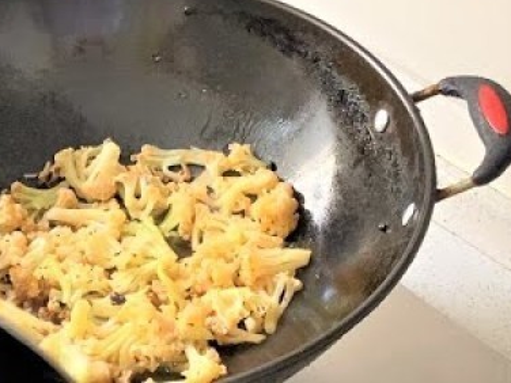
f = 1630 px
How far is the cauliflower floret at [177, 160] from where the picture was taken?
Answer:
91.4 centimetres.
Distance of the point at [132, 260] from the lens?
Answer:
85.1 centimetres.
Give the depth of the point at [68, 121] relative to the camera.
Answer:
92.3 centimetres.
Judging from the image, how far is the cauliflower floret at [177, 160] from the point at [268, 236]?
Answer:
8.1 centimetres.
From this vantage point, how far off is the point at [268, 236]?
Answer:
86.0 centimetres.
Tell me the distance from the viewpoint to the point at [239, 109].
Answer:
90.9 centimetres.
